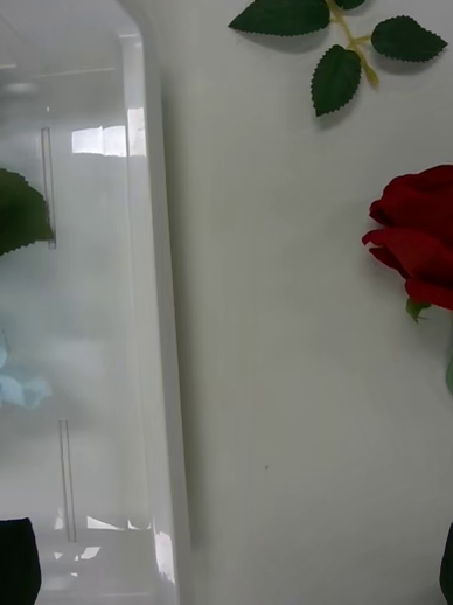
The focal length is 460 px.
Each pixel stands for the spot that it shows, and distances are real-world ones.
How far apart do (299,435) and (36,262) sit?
7.52 inches

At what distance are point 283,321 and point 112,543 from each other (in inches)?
6.65

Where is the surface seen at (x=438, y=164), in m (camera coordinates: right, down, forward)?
(0.128, -0.084, 0.271)

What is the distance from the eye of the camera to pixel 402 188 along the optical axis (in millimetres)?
215

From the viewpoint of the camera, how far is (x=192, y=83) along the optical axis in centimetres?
28.6

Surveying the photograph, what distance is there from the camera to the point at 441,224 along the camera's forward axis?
210 mm

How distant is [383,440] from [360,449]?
0.015 m

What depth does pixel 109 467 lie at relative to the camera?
0.909 feet

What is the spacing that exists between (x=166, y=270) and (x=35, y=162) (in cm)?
11.0

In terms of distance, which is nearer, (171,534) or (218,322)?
(171,534)

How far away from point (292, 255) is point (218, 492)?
152 mm

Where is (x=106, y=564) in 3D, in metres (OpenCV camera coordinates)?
(-0.072, 0.158, 0.274)

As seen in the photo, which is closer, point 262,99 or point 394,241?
point 394,241

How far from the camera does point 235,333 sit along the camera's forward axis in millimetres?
281

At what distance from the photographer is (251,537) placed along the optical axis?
10.92 inches

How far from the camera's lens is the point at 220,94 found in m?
0.284

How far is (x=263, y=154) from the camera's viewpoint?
0.922 ft

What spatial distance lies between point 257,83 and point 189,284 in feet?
0.430

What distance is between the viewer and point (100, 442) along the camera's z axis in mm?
278

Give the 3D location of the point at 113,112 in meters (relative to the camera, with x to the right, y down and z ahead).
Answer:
(-0.068, -0.115, 0.279)

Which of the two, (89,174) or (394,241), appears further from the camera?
(89,174)
